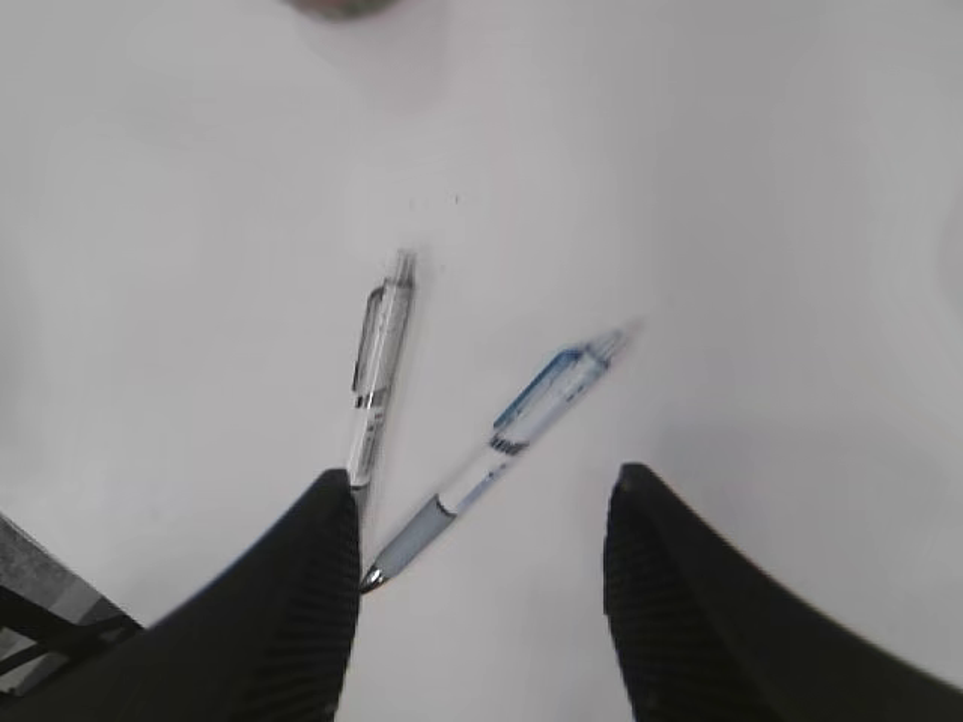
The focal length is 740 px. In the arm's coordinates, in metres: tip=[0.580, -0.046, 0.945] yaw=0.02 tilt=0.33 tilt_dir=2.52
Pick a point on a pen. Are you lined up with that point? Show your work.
Pen: at (388, 301)
Going straight down, the gripper lands at: (581, 313)
Offset right in the picture ≈ -0.070 m
Offset up in the picture ≈ 0.002 m
Picture right, in the arm's axes = (cos(yaw), sin(yaw)) = (cos(0.02), sin(0.02)) = (1.000, 0.020)
Picture up, in the arm's axes = (-sin(yaw), cos(yaw)) = (-0.020, 1.000)
Move = offset right × picture right + offset up × picture up = -0.070 × (1.000, 0.020) + 0.002 × (-0.020, 1.000) = (-0.070, 0.001) m
Target = tip + move = (0.580, -0.046) + (-0.070, 0.001) = (0.510, -0.045) m
Distance to move = √((-0.070)² + 0.001²) = 0.070 m
Lined up (within 0.02 m)? 0.070 ≥ 0.02, so no
